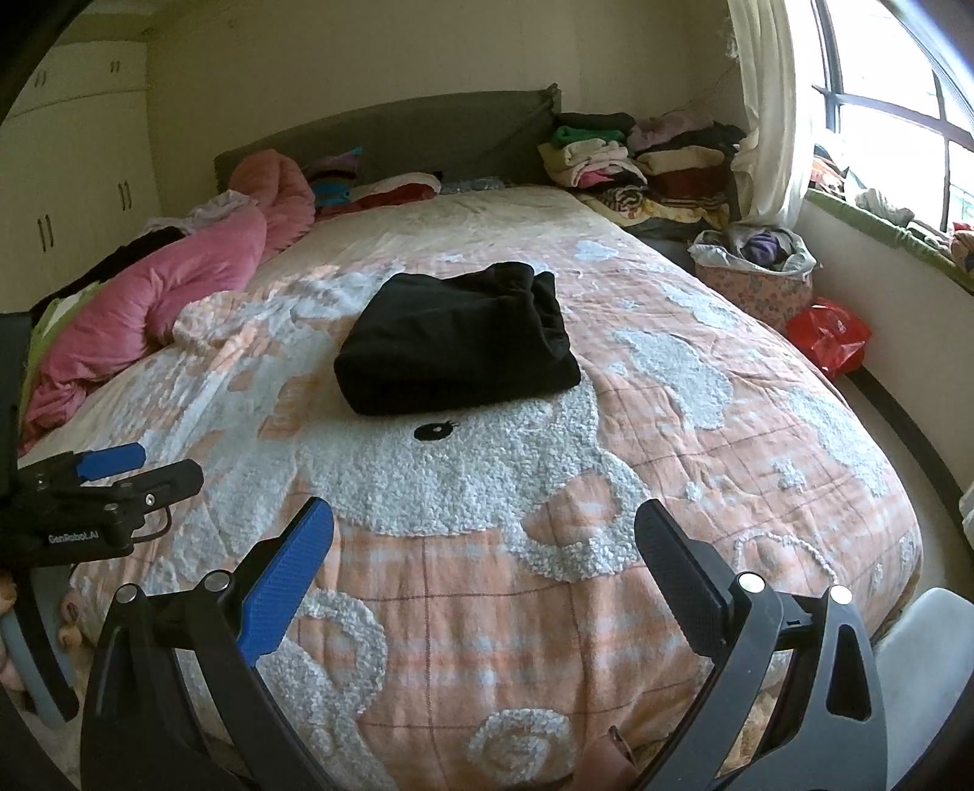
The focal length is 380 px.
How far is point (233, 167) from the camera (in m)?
1.607
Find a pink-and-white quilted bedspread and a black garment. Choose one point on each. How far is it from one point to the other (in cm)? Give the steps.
Pink-and-white quilted bedspread: pixel (481, 619), depth ~ 17.5 cm
Black garment: pixel (475, 339), depth ~ 29.4 cm
Gap in the image plane ~ 16.5 cm
Depth gap = 29.4 - 17.5 = 11.9 cm
Distance = sqrt(gap in the image plane**2 + depth gap**2) = sqrt(16.5**2 + 11.9**2) = 20.3 cm
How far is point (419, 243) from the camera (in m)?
0.856
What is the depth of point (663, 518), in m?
0.090
